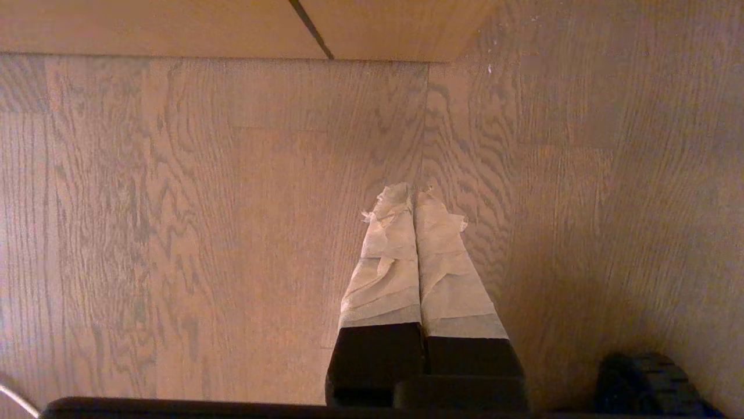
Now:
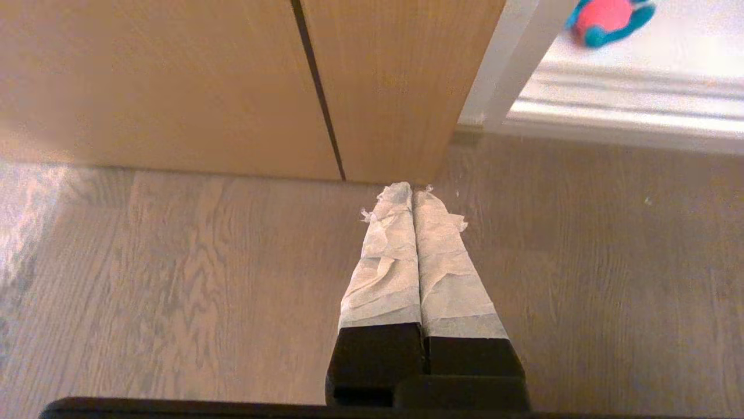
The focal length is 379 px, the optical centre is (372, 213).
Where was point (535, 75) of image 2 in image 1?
out of view
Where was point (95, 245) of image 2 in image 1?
[28, 162]
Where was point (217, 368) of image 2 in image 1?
[210, 293]
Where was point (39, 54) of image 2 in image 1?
out of view
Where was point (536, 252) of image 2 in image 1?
[587, 149]
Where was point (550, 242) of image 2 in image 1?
[608, 135]
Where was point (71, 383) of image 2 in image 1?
[61, 313]
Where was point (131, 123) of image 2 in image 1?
out of view
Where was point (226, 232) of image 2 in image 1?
[187, 138]
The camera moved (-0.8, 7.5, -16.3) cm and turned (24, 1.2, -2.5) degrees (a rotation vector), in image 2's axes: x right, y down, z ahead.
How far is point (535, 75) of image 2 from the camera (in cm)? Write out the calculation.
Match in image 1: out of view, so can't triangulate
Estimated depth ≈ 68.3 cm
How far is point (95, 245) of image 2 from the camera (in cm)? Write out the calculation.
Match in image 1: (28, 162)
Lens distortion: small
Corrected for the turn = (28, 162) rotated by (-24, -1.2, 2.5) degrees = (4, 308)
Disparity in x = 4 - 95 = -91 px
Pixels from centre = 4 - 372 = -368 px
Depth = (focal length · move right - pixels from centre · move ahead) / disparity = (379 · (-0.8) - (-368) · (-16.3)) / (-91) = (-303.2 - 5998.4) / (-91) = -6301.6 / (-91) = 69.2 cm
